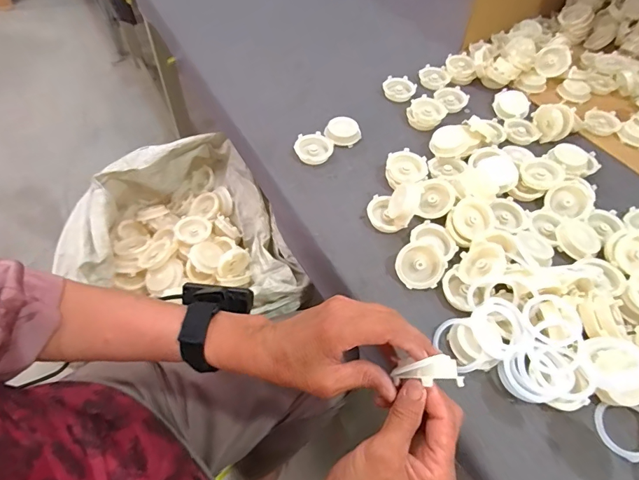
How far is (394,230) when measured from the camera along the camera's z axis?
52.3 cm

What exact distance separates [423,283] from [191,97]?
4.572 ft

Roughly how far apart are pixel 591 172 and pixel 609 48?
40.5cm

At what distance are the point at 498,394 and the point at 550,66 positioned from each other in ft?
2.035

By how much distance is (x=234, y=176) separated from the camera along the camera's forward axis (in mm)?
754

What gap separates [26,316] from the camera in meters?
0.322

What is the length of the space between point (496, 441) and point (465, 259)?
0.661 ft

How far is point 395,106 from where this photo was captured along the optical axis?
2.320ft

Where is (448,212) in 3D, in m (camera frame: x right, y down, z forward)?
(0.174, -0.037, 0.531)

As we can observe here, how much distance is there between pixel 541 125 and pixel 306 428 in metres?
0.614

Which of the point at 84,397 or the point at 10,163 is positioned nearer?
the point at 84,397

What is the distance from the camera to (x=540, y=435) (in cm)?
40.7

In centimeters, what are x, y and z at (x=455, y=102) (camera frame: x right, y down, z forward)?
(24.2, -24.5, 69.6)

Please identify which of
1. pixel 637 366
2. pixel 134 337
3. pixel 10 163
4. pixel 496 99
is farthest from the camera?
pixel 10 163

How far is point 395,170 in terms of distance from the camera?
581 mm

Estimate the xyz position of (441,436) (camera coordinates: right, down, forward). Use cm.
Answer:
(9.1, 14.6, 30.0)

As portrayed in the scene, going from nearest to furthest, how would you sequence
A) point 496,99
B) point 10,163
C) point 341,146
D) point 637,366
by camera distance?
1. point 637,366
2. point 341,146
3. point 496,99
4. point 10,163

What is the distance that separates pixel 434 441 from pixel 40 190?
171.2cm

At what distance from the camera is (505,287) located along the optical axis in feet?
1.577

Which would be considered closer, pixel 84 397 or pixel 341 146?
pixel 84 397

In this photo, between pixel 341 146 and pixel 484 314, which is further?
pixel 341 146

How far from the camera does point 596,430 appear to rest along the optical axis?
412mm

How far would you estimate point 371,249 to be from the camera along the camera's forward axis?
522mm
